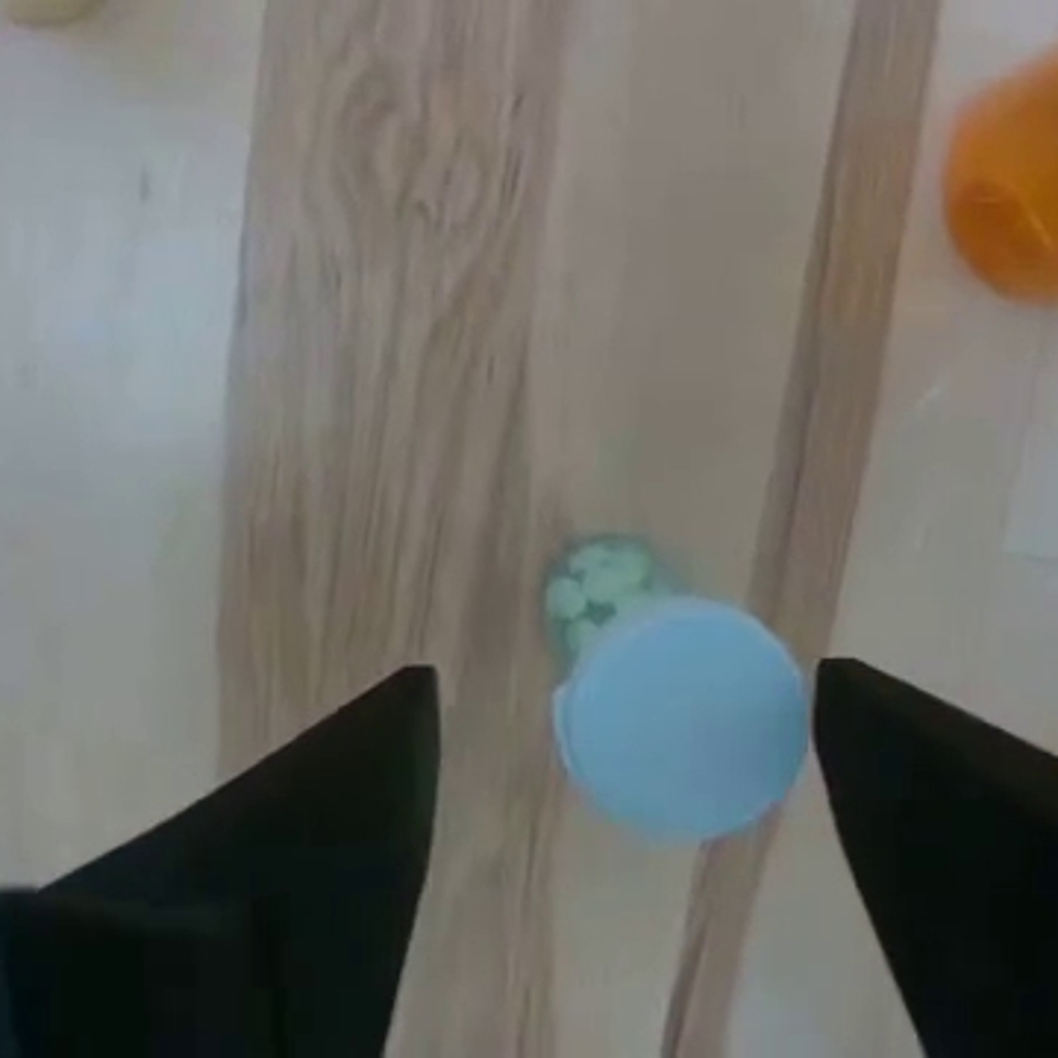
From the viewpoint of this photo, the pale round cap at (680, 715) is 94 millimeters away.
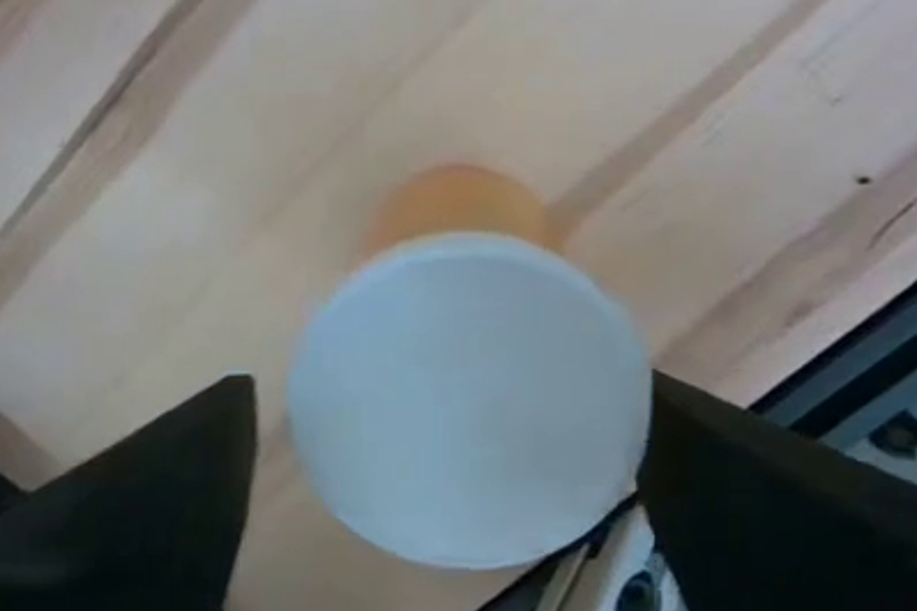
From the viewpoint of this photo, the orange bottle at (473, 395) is 85 millimeters away.
